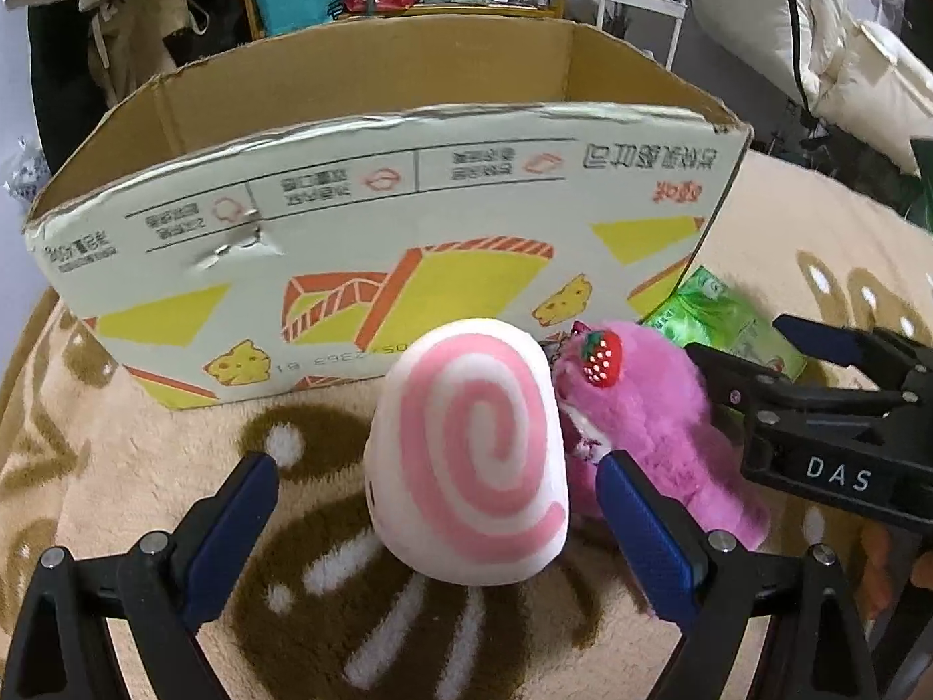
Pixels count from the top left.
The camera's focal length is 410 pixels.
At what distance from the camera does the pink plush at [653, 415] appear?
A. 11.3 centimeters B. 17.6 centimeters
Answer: A
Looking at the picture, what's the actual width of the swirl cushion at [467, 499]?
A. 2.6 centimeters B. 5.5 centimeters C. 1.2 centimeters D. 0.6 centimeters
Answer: B
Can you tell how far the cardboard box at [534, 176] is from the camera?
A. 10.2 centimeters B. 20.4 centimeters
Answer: A
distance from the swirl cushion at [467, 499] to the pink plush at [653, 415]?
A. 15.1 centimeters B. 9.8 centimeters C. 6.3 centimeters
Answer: C
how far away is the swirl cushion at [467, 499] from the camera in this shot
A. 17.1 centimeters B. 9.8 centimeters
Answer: B
